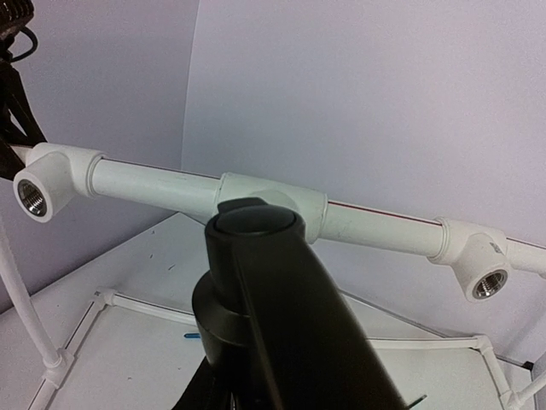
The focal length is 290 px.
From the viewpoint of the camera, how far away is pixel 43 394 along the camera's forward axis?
0.305m

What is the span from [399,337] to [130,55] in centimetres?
84.0

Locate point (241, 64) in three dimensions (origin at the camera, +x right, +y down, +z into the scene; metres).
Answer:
(-0.057, -0.318, 0.610)

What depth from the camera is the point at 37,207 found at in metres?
0.148

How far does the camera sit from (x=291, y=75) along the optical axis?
571 millimetres

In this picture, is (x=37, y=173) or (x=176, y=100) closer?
(x=37, y=173)

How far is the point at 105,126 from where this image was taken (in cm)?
53.4

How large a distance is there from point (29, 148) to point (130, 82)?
44.0 centimetres

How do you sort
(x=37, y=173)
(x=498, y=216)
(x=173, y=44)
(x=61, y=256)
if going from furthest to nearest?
(x=173, y=44)
(x=61, y=256)
(x=498, y=216)
(x=37, y=173)

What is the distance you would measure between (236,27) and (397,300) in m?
0.740

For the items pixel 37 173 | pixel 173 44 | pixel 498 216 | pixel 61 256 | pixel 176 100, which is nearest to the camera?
pixel 37 173

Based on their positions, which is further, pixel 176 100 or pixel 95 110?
pixel 176 100

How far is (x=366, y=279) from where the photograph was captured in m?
0.660

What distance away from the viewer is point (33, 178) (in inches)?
5.38

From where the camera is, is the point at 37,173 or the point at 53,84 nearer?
the point at 37,173

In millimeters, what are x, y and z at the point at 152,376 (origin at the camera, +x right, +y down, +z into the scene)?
(-190, 283, 406)

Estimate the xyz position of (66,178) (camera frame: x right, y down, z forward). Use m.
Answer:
(-0.128, -0.017, 0.158)

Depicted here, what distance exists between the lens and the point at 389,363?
50.0 cm

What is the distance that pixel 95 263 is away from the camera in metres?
0.594

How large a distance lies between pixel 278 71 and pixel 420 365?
2.270 ft

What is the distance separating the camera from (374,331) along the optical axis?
573mm

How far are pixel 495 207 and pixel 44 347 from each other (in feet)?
2.664

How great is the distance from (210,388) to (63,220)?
609mm
